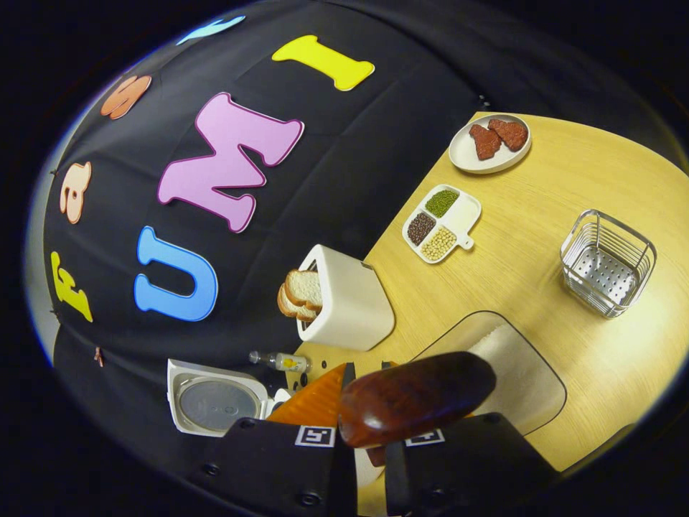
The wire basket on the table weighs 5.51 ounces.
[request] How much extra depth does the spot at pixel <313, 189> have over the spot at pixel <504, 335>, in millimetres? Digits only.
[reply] 360
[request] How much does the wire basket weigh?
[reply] The wire basket weighs 5.51 ounces.
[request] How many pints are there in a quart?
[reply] Two pints
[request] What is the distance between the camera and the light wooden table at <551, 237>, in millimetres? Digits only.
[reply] 217
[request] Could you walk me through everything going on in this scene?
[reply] A robot gripper is holding a dark reddish-brown, elongated object above a light wooden table. On the table are a white toaster with bread in it, a divided dish of beans or grains, a plate with two brown pieces that look like meat, a wire basket and a shallow tray. Behind it hangs a black cloth decorated with large colourful letters.
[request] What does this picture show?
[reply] It shows a gripper holding a dark reddish-brown object over a wooden table set with food-related items, in front of a black cloth with colourful letters.
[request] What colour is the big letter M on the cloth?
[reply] Pinkish purple
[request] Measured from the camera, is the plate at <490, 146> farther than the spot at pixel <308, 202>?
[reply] Nope.
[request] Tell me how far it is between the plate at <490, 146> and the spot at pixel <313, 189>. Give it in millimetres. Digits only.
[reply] 447
